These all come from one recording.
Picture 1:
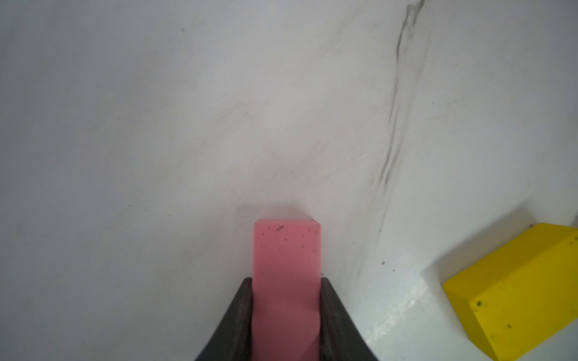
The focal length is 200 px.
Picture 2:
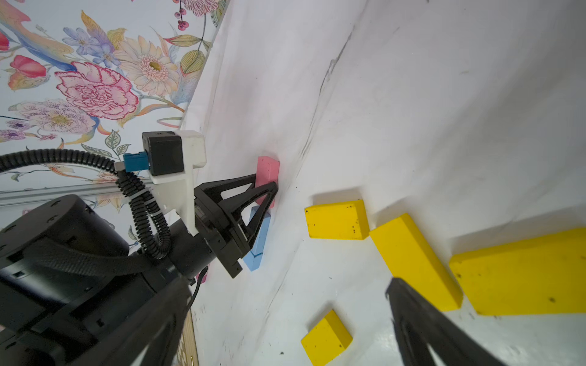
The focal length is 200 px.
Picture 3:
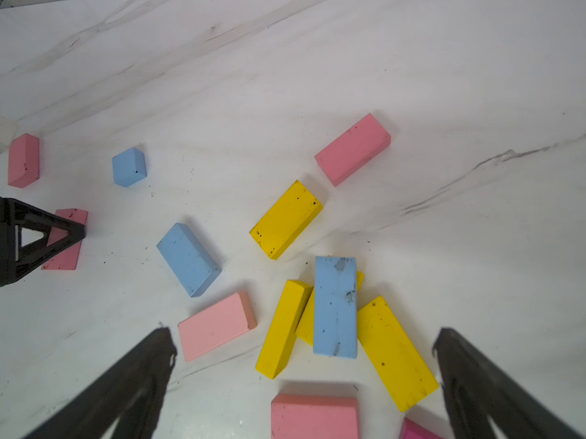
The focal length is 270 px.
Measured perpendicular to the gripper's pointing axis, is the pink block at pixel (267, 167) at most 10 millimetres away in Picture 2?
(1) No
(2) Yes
1
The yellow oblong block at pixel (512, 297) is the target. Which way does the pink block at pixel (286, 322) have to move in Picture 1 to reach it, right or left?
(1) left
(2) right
2
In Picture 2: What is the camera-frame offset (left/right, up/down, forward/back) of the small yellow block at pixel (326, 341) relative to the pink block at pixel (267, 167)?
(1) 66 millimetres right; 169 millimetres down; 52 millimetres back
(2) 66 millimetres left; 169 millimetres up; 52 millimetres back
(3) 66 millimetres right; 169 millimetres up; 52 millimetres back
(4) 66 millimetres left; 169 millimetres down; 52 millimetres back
1
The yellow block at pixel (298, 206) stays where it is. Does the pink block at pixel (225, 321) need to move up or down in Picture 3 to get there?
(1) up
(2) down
1
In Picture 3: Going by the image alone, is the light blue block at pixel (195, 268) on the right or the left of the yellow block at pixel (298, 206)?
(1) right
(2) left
2
